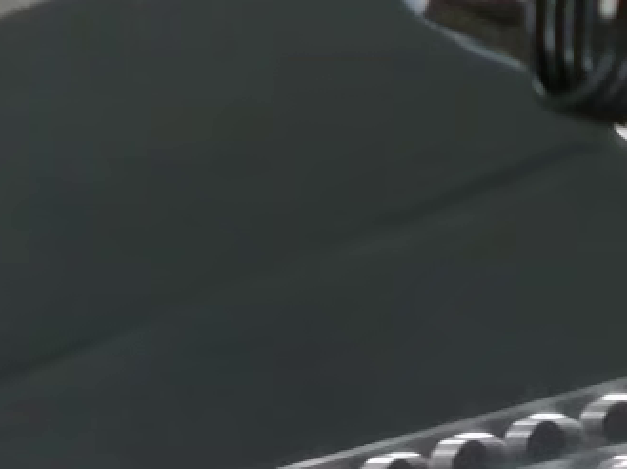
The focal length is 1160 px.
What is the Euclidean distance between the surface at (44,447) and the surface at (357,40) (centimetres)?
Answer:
29 centimetres
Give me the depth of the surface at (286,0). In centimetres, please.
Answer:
71 centimetres
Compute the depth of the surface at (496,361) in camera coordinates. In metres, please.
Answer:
0.47 metres
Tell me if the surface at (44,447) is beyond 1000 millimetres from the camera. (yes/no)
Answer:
no
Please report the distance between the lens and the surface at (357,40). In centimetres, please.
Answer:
66 centimetres
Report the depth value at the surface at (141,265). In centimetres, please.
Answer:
58 centimetres
